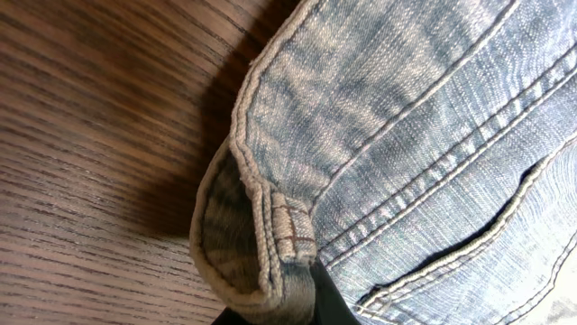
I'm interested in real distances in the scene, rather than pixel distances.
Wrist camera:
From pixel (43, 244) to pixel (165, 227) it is 32 millimeters.
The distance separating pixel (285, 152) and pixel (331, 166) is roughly 19 millimeters.
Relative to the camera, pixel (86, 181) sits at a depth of 79 millimeters.
